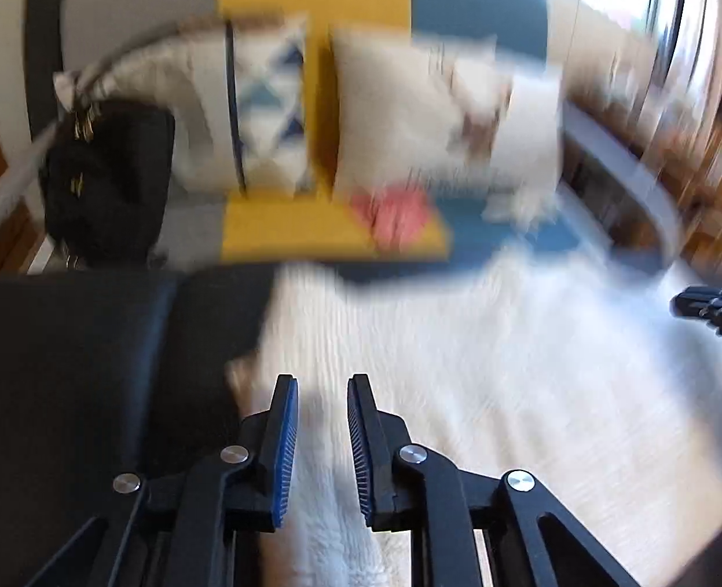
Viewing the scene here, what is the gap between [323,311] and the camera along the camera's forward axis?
0.629 ft

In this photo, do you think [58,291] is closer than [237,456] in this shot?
No

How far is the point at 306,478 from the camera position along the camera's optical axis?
0.438 feet

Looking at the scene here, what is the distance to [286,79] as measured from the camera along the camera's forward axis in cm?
50.1

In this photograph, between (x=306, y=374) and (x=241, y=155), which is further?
(x=241, y=155)

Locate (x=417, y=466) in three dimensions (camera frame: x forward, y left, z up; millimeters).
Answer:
(76, -14, -40)

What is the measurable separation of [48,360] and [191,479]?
0.699 feet

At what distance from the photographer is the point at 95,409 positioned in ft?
0.54

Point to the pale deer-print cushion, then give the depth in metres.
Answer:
(441, 117), 0.567 metres

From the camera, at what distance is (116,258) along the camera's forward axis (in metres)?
0.47

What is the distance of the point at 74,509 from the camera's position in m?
0.12

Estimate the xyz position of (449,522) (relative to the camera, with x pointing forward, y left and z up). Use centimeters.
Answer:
(5.9, -1.9, -4.5)

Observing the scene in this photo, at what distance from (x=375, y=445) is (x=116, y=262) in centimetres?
56.0

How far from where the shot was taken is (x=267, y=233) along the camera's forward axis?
55.4 cm

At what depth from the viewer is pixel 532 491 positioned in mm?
67

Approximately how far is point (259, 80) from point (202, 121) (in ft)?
0.38

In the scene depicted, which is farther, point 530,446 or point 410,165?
point 410,165

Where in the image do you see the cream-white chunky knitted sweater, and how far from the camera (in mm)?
(499,372), 194 mm

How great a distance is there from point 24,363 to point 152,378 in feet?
0.39
